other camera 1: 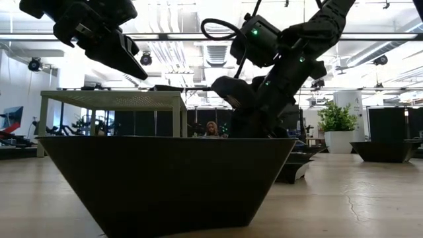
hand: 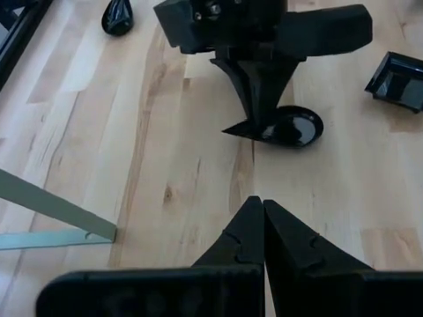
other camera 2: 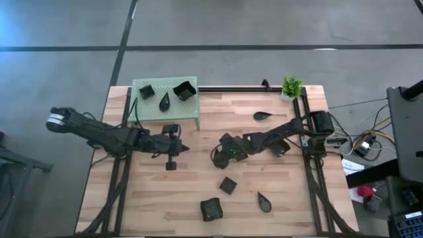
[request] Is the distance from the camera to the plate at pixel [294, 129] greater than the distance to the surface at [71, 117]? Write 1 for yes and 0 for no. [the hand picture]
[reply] 0
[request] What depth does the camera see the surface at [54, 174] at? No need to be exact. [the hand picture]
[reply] Around 33 centimetres.
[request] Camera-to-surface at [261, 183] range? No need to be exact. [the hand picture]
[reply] The surface at [261, 183] sits about 26 centimetres away.
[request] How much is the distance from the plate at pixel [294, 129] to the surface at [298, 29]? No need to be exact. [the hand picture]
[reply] About 11 centimetres apart.
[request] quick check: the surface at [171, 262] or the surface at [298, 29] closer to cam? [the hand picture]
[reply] Pretty sure it's the surface at [298, 29].
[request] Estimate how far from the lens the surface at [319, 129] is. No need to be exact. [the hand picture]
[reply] Roughly 27 centimetres.
